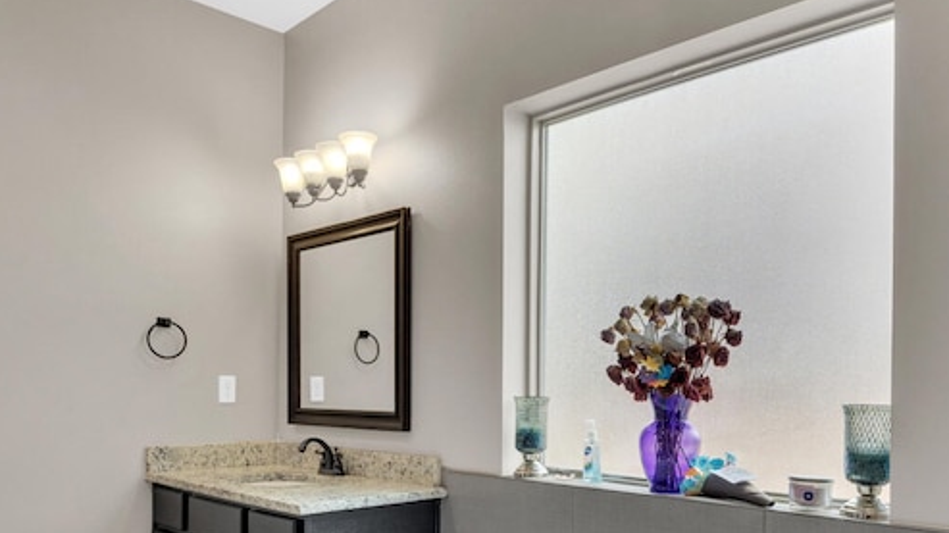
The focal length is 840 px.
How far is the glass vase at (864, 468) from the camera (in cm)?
187.8
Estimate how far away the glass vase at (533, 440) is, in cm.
264.1
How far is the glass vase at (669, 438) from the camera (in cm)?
223.2
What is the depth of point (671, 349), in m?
2.215
